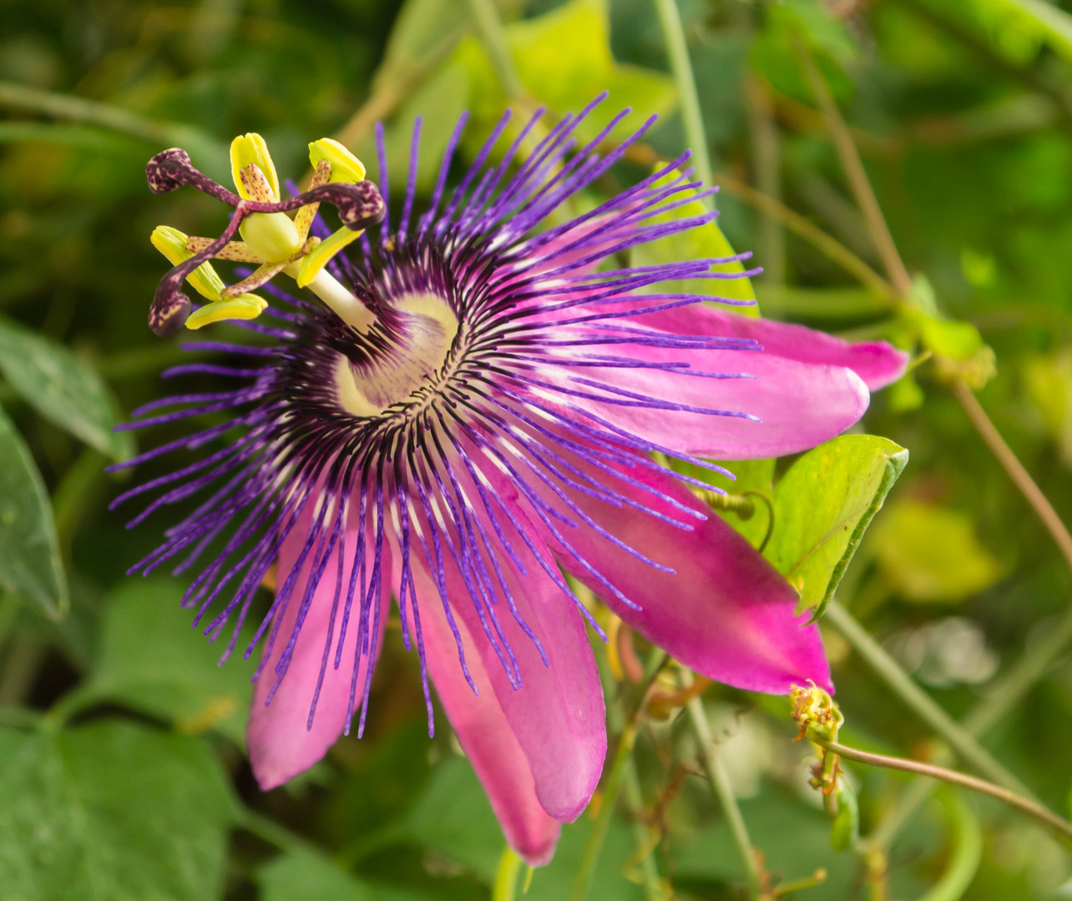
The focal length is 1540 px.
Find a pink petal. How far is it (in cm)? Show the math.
Pixel: (699, 594)
Opposite edges: (532, 481), (831, 687)
Apparent span = √((831 − 532)² + (687 − 481)²) = 363 px
Physical span ≈ 3.9 cm
Distance from the camera = focal length × physical span ÷ apparent span = 1540 × 3.9 ÷ 363 = 16.5 cm
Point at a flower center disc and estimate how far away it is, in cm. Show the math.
Pixel: (398, 355)
Opposite edges: (346, 410), (447, 304)
Apparent span = √((447 − 346)² + (410 − 304)²) = 146 px
Physical span ≈ 1.8 cm
Distance from the camera = focal length × physical span ÷ apparent span = 1540 × 1.8 ÷ 146 = 19.0 cm
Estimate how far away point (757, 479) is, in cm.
17.8
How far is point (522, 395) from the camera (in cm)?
17.3
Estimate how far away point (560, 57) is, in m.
0.260
